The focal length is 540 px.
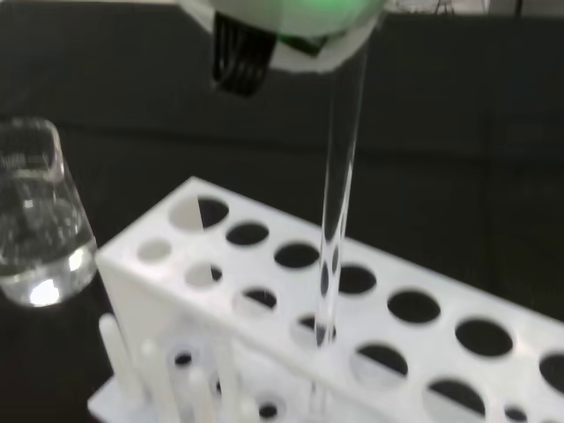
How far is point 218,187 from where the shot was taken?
0.44 meters

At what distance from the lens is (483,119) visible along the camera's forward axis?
50.6cm

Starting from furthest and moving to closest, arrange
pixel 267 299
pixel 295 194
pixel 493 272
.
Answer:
1. pixel 295 194
2. pixel 493 272
3. pixel 267 299

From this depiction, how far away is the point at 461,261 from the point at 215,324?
20.7 cm

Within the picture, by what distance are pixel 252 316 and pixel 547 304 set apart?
21.1cm

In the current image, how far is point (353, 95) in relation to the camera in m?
0.14

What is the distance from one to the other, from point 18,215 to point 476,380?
257mm

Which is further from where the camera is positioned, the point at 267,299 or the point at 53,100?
the point at 53,100

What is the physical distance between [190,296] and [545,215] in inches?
11.36

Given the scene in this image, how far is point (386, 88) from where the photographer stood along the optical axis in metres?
0.56

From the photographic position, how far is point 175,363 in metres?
0.31

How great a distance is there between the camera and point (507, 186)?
0.43m

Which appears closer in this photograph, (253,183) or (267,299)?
(267,299)

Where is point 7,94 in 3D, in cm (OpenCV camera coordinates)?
(-29.6, -12.6, 58.1)

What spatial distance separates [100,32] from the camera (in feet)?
2.32

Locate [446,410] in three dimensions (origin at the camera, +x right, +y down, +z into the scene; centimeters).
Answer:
(8.2, 10.1, 27.7)

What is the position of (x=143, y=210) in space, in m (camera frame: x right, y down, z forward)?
(-0.111, -0.002, 0.423)

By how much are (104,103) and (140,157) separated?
116 millimetres

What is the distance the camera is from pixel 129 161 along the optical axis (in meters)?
0.47

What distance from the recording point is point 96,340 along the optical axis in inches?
12.90

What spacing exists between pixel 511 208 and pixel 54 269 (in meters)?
0.32

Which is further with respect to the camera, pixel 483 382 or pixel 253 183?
pixel 253 183

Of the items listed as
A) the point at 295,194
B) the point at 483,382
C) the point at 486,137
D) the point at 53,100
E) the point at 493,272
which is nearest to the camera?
the point at 483,382
